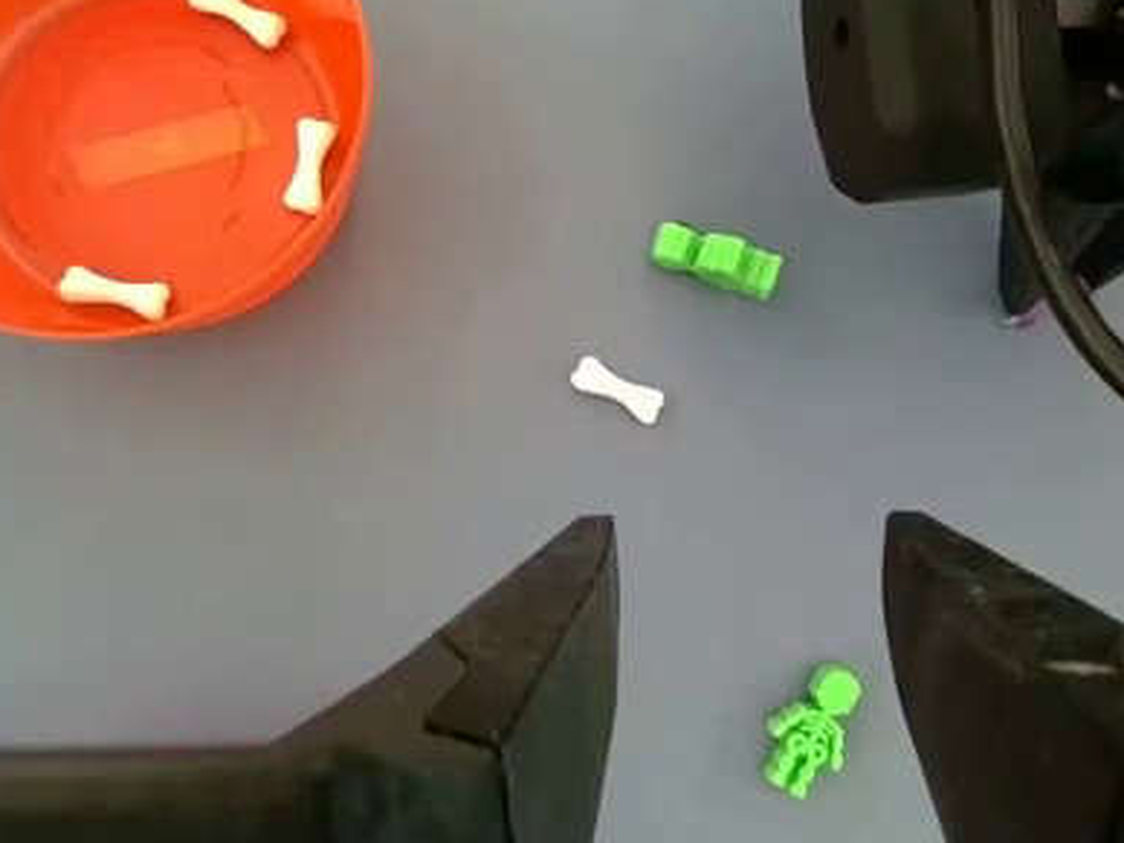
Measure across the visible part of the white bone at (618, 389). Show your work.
Physical span ≈ 2.5 cm
Opposite edges: (577, 368), (659, 411)
Span in the image = √((659 - 577)² + (411 - 368)²) = 93 px
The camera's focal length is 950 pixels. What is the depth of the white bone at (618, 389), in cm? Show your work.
Depth = focal length × physical span / span in the image = 950 × 2.5 / 93 = 25.5 cm
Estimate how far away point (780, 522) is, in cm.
26.0
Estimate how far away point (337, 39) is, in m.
0.23
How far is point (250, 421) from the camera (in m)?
0.24
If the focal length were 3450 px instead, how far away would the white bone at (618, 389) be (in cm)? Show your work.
Depth = focal length × physical span / span in the image = 3450 × 2.5 / 93 = 92.7 cm
